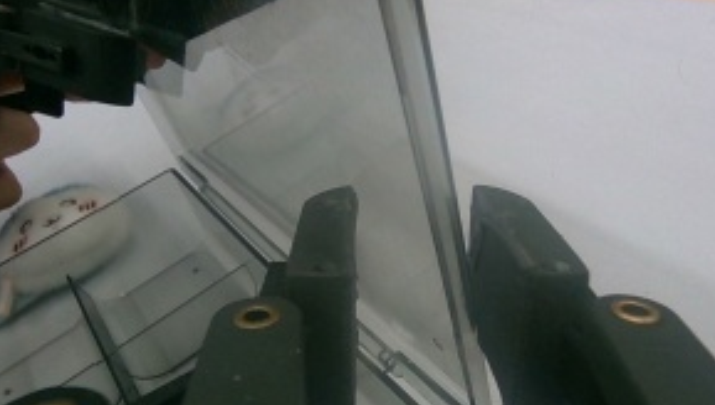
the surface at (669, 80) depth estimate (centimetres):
28.2
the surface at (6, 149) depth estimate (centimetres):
24.6
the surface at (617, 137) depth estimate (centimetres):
25.6
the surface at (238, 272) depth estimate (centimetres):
23.9
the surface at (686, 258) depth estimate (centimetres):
19.2
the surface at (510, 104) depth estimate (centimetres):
29.9
